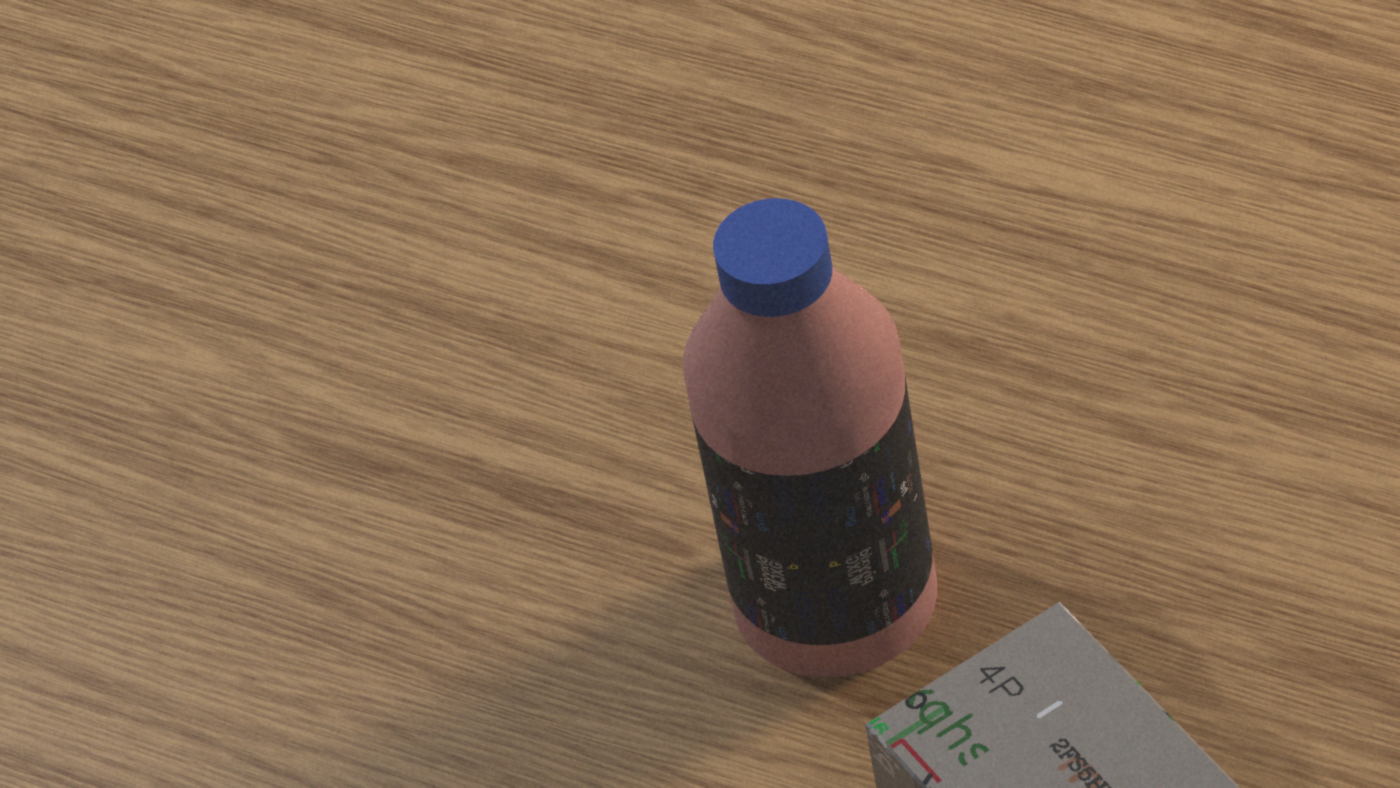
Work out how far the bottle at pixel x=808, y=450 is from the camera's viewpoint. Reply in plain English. Looks like 1.27 metres.
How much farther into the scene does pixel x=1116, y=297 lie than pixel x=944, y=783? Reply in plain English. 0.20 metres, approximately.
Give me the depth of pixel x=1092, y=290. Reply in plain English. 1.42 metres from the camera.
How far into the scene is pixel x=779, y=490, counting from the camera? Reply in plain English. Approximately 1.28 metres.
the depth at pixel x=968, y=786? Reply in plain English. I'd say 1.21 metres.
